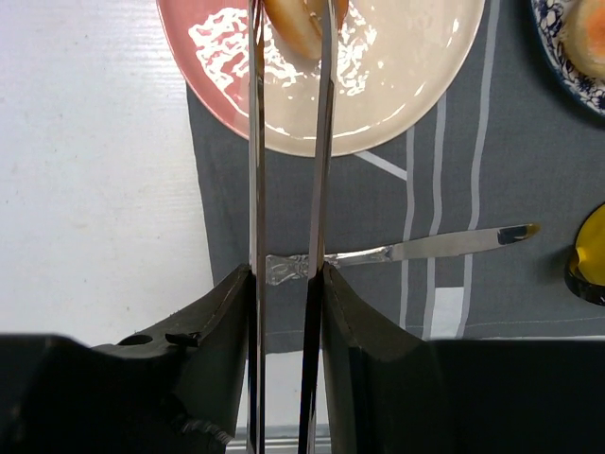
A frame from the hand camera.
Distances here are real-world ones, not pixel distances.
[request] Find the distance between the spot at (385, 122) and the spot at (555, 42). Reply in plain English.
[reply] The Euclidean distance from the spot at (385, 122) to the spot at (555, 42) measures 120 mm.
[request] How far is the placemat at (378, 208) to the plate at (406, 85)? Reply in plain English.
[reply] The placemat at (378, 208) and the plate at (406, 85) are 90 mm apart.
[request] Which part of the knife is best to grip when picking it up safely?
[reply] The handle, not the blade
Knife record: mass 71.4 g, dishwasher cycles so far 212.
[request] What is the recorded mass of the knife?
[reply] 71.4 g
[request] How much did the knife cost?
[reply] Can't tell from the photo
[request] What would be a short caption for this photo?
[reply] Gripper above a set table
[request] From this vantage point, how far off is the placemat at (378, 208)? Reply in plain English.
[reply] Looking through the camera, the placemat at (378, 208) is about 286 mm away.
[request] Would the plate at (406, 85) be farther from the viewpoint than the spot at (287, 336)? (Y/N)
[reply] N
